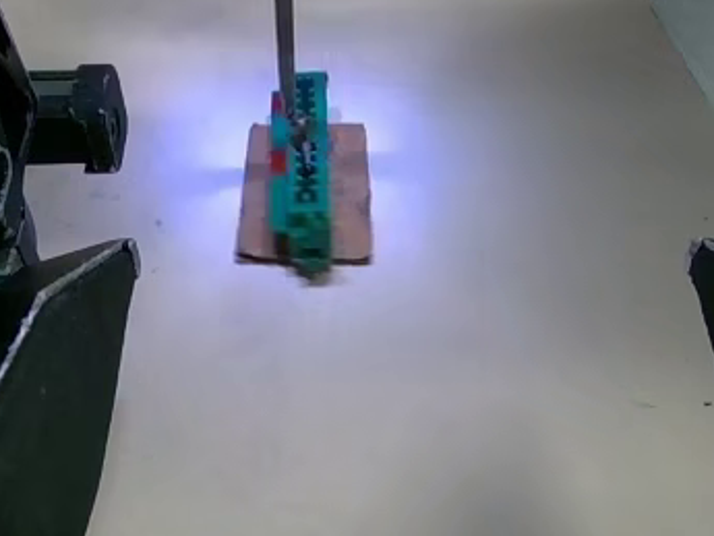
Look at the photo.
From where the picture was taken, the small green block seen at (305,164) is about 6.4 in away.
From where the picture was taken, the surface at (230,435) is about 5.5 in away.
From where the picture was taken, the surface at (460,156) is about 7.2 in away.
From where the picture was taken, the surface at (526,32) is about 8.4 in away.
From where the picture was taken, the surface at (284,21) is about 6.3 in away.
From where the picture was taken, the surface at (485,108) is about 7.6 in away.
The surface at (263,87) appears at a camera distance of 7.7 in.
